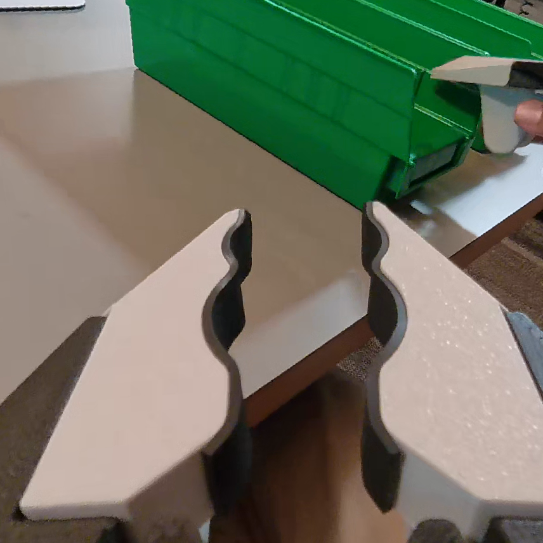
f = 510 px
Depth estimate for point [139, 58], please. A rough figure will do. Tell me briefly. That's 45 centimetres.
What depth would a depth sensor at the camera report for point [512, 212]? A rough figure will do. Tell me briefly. Around 39 centimetres.
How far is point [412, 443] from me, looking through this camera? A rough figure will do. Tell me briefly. Estimated at 7 centimetres.
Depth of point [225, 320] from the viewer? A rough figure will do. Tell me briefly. Estimated at 10 centimetres.
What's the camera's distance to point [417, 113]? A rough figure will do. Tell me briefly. The depth is 38 centimetres.
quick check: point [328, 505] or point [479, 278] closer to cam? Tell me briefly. Point [328, 505] is the nearer one.
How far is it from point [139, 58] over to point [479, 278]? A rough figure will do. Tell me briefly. Around 135 centimetres, point to point.
